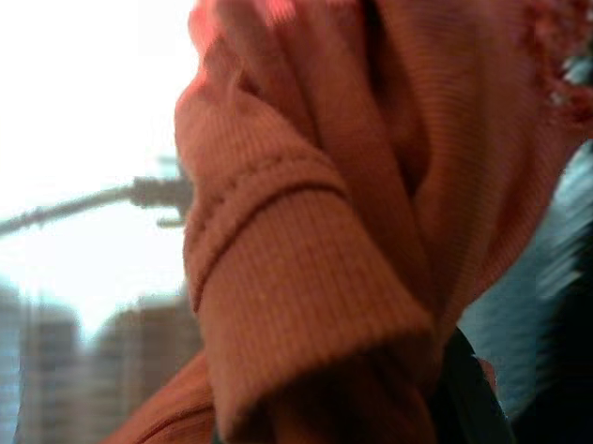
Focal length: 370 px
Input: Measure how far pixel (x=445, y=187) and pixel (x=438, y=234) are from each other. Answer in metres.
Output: approx. 0.010 metres
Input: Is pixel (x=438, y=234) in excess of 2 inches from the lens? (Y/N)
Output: Y
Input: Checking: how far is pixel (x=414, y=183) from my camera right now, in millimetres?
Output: approx. 80 millimetres
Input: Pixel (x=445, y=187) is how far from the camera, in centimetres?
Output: approx. 7.7 centimetres
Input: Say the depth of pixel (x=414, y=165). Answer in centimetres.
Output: approx. 8.1 centimetres
